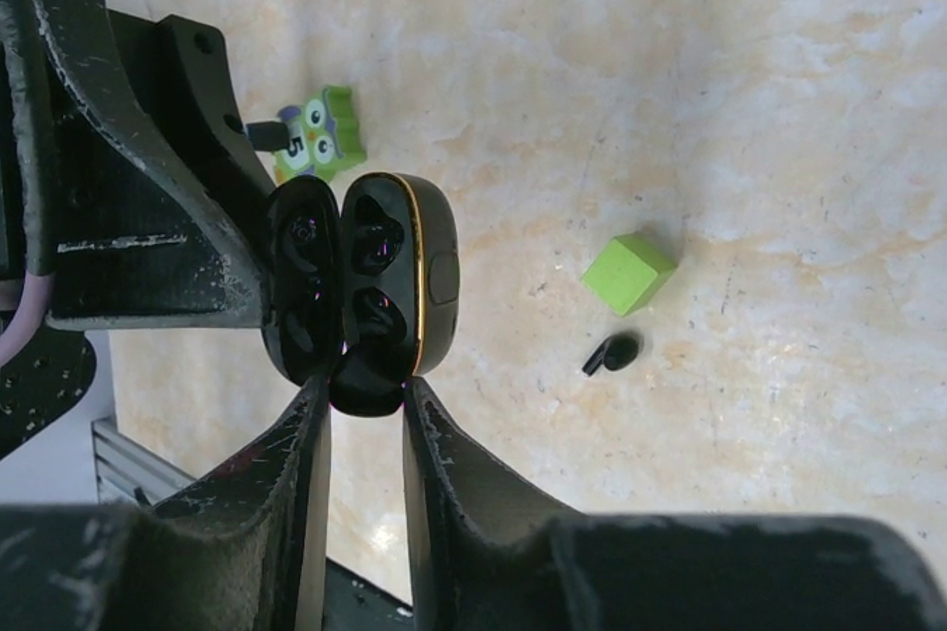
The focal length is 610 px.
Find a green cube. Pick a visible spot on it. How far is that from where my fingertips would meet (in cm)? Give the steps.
Where the fingertips would meet: at (369, 386), depth ≈ 14.9 cm
Green cube: at (632, 269), depth ≈ 25.5 cm
Forward = object depth − fingertip depth = 25.5 − 14.9 = 10.6 cm
Right of the fingertips ≈ 10.8 cm
Down from the fingertips ≈ -3.4 cm
Straight-line distance = √(forward² + right² + down²) = √(10.6² + 10.8² + (-3.4)²) = 15.5 cm
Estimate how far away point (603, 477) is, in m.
0.305
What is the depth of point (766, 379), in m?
0.250
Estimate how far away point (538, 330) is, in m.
0.317
